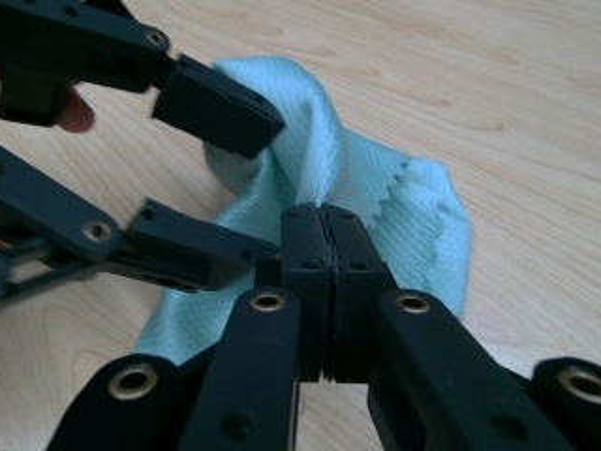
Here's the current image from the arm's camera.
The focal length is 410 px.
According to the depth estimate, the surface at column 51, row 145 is 24.3 cm from the camera.
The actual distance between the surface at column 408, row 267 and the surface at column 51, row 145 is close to 22.1 cm.
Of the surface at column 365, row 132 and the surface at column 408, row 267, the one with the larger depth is the surface at column 365, row 132.
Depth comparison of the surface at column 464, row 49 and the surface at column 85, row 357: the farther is the surface at column 464, row 49.
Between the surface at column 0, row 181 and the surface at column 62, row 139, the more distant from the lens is the surface at column 62, row 139.
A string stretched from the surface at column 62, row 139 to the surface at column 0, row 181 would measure 20.1 cm.
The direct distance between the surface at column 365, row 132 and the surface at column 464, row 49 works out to 10.0 cm.
